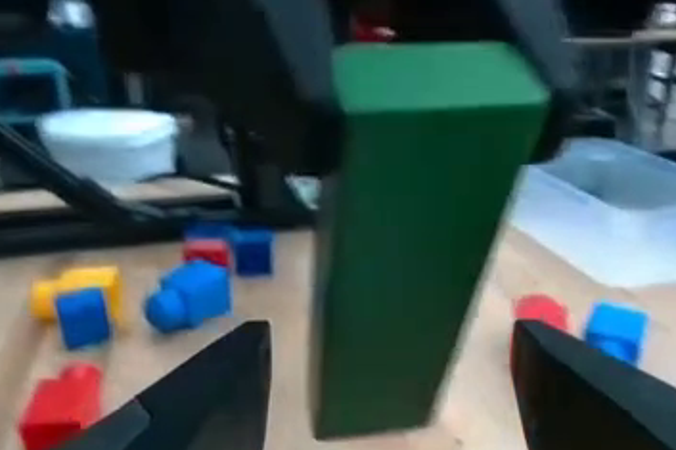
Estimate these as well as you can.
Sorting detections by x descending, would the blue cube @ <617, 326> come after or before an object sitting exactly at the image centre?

before

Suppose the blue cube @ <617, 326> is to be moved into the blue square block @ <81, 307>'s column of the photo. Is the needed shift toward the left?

yes

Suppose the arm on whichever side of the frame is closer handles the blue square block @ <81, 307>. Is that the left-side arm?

yes

